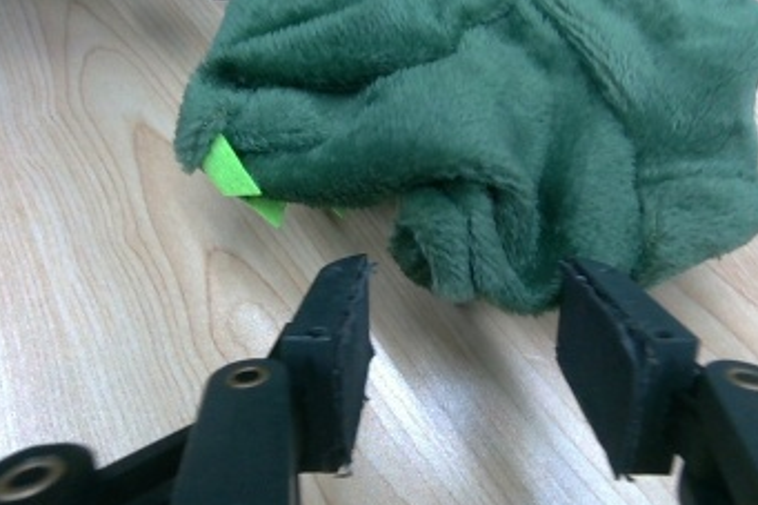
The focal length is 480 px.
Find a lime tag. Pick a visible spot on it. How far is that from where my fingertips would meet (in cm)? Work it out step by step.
Where the fingertips would meet: at (461, 299), depth ≈ 11.2 cm
Lime tag: at (234, 176), depth ≈ 10.8 cm
Forward = object depth − fingertip depth = 10.8 − 11.2 = -0.4 cm
Right of the fingertips ≈ -5.1 cm
Down from the fingertips ≈ -2.8 cm
Distance = √(forward² + right² + down²) = √((-0.4)² + (-5.1)² + (-2.8)²) = 5.8 cm
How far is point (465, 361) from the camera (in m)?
0.134
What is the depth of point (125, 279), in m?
0.137
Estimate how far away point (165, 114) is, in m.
0.164
